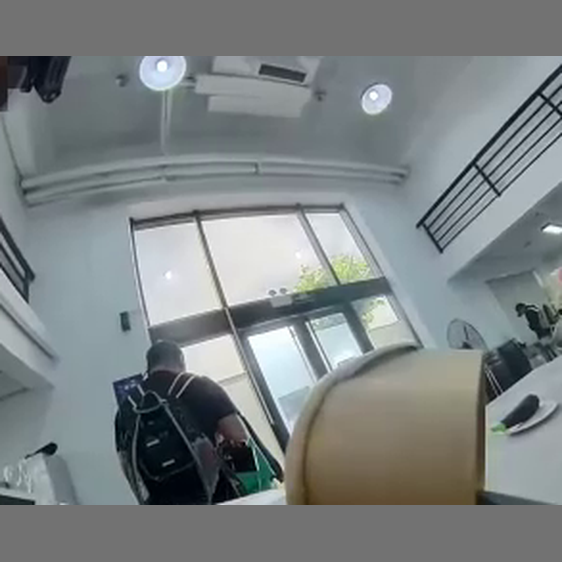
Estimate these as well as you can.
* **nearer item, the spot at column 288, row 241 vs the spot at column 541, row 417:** The spot at column 541, row 417.
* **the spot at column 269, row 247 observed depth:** 4.41 m.
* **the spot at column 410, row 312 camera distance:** 3.96 m.
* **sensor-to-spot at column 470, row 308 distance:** 4.16 m.
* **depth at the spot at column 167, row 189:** 4.11 m.
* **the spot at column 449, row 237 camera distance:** 4.51 m.
